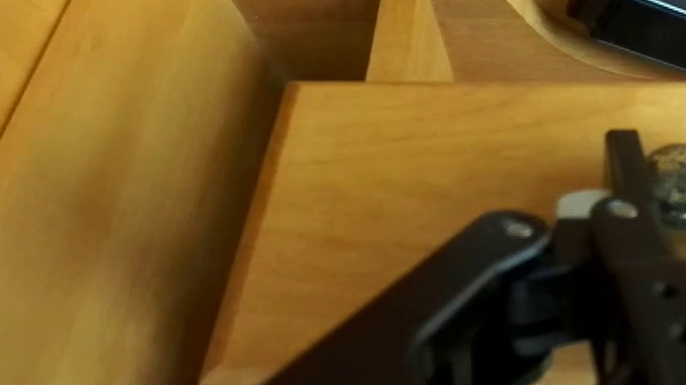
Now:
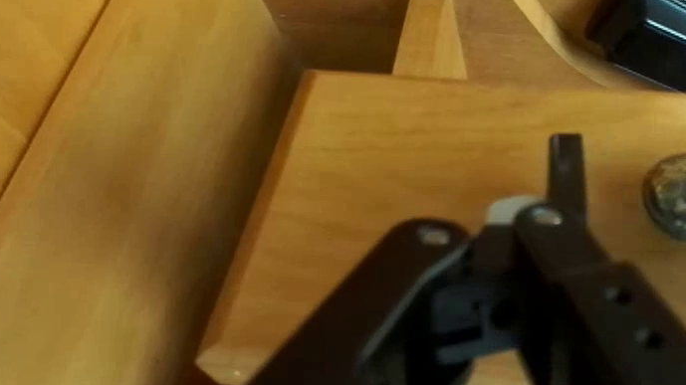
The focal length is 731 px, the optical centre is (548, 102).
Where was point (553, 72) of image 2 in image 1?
[537, 54]
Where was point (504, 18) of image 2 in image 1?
[482, 1]
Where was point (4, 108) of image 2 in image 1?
out of view
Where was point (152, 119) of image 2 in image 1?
[123, 128]
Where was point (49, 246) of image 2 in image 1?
[18, 262]
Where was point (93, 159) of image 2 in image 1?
[60, 171]
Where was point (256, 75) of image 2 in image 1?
[233, 79]
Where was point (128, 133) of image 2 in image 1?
[98, 143]
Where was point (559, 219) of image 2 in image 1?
on the gripper
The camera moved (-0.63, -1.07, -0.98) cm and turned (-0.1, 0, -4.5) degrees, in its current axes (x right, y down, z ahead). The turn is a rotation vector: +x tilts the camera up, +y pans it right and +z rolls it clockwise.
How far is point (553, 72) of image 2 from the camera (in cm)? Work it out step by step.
Same point in image 1: (537, 54)
Lens distortion: small
Without the rotation = (537, 54) rotated by (0.1, 0, 4.5) degrees = (541, 52)
Parallax in y = 52 - 72 = -20 px
Pixels from centre = 52 - 102 = -50 px
Depth = (focal length · move down - pixels from centre · move ahead) / parallax = (731 · (-1.07) - (-50) · (-0.98)) / (-20) = (-782.17 - 49) / (-20) = -831.17 / (-20) = 41.6 cm
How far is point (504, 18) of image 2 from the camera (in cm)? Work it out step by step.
Same point in image 1: (482, 1)
Lens distortion: small
Without the rotation = (482, 1) rotated by (0.1, 0, 4.5) degrees = (490, -5)
Parallax in y = -5 - 18 = -23 px
Pixels from centre = -5 - 102 = -107 px
Depth = (focal length · move down - pixels from centre · move ahead) / parallax = (731 · (-1.07) - (-107) · (-0.98)) / (-23) = (-782.17 - 104.86) / (-23) = -887.03 / (-23) = 38.6 cm
